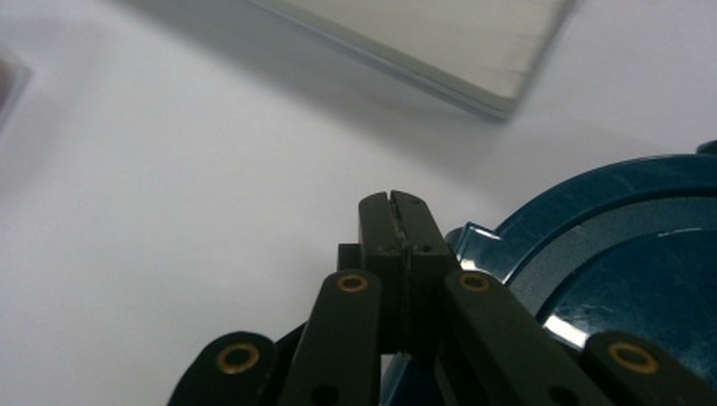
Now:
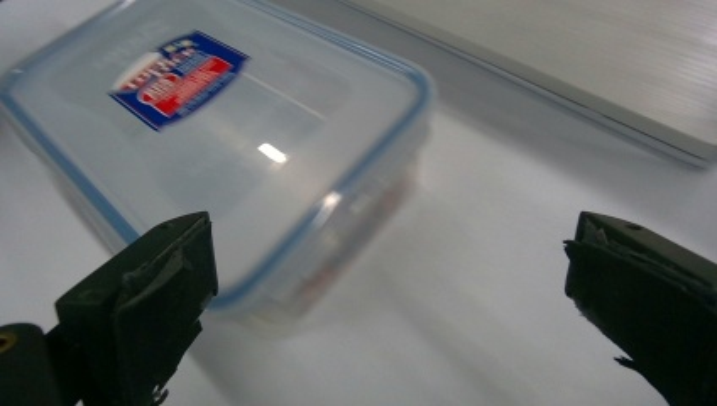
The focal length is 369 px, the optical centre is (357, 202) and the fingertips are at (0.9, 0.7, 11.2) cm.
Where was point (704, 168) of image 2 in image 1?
[504, 119]
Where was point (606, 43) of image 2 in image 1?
out of view
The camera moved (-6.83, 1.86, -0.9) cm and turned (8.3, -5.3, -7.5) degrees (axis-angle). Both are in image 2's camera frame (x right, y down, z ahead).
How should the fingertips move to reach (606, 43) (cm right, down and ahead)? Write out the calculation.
Match in image 1: out of view, so can't triangulate
Estimated depth ≈ 21.5 cm
Right of the camera ≈ 14.6 cm
Down from the camera ≈ -9.4 cm
Offset = (right, down, depth) - fingertips = (14.6, -9.4, 21.5) - (0.9, 0.7, 11.2) = (13.7, -10.1, 10.3) cm
Between the fingers? no
